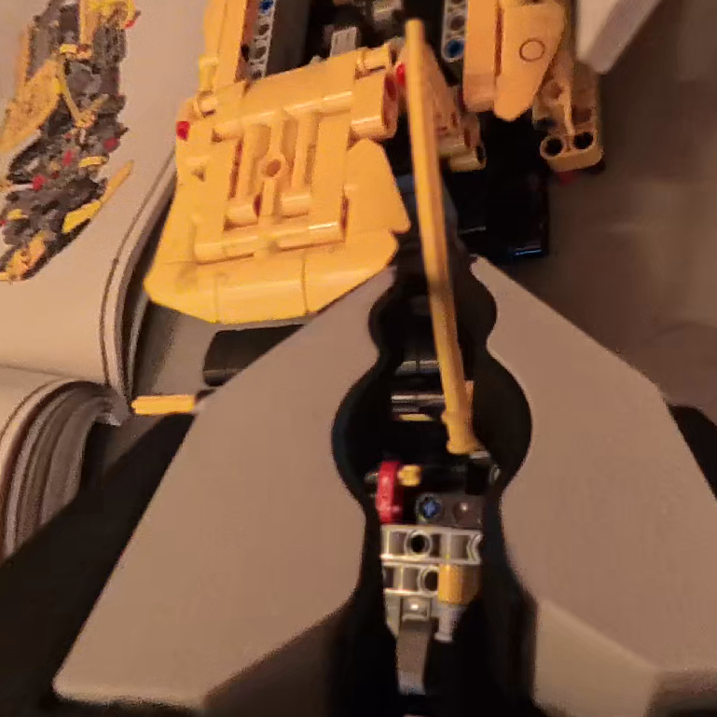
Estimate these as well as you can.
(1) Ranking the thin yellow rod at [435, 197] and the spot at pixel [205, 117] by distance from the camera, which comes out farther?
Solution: The spot at pixel [205, 117]
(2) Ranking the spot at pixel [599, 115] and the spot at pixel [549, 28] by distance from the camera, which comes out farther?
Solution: The spot at pixel [599, 115]
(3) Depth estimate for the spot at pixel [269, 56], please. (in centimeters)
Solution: Around 21.7 centimeters
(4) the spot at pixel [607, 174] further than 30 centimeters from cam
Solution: No
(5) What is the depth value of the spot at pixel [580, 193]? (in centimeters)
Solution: Around 20.5 centimeters
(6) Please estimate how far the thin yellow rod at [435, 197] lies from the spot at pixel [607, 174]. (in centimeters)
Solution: Around 8.1 centimeters
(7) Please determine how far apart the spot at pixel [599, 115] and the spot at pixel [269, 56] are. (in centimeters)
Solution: Around 9.5 centimeters
